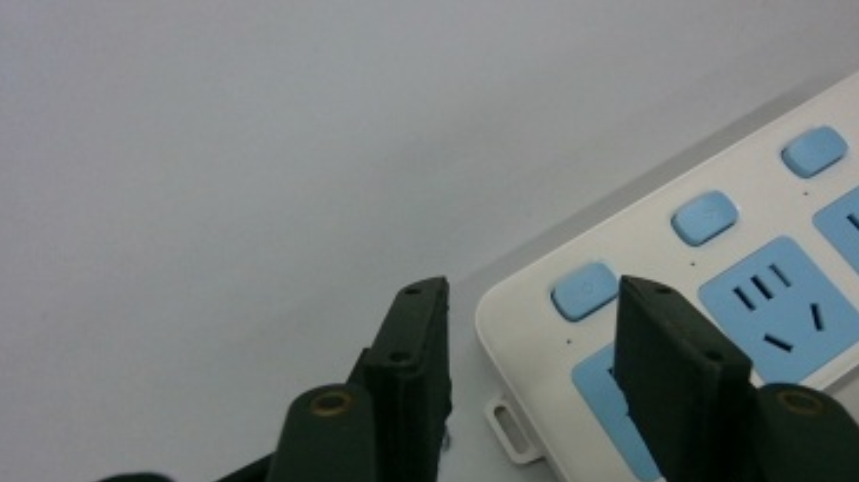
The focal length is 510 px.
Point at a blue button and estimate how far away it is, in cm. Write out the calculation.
Location: (820, 146)
Endpoints: (802, 134), (825, 167)
Size in pixels = √((825 − 802)² + (167 − 134)²) = 40 px
True size ≈ 1.2 cm
Distance = focal length × true size ÷ size in pixels = 510 × 1.2 ÷ 40 = 15.3 cm
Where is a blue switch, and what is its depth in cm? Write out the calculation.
Location: (584, 292)
Endpoints: (559, 308), (612, 272)
Size in pixels = √((612 − 559)² + (308 − 272)²) = 64 px
True size ≈ 1.8 cm
Distance = focal length × true size ÷ size in pixels = 510 × 1.8 ÷ 64 = 14.3 cm
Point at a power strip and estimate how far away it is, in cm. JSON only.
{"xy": [815, 236], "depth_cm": 14.6}
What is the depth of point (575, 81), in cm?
20.5
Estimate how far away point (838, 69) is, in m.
0.202
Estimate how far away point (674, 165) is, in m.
0.191
